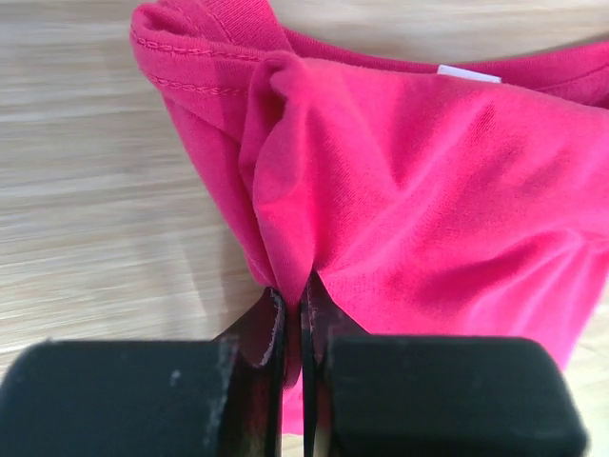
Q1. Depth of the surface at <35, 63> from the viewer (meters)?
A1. 0.119

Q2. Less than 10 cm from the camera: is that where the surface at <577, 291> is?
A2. nope

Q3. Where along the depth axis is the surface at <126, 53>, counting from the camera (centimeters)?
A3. 12.3

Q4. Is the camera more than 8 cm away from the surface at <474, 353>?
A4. nope

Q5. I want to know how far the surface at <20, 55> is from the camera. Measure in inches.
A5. 4.6

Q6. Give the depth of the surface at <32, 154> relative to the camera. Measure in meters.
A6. 0.133

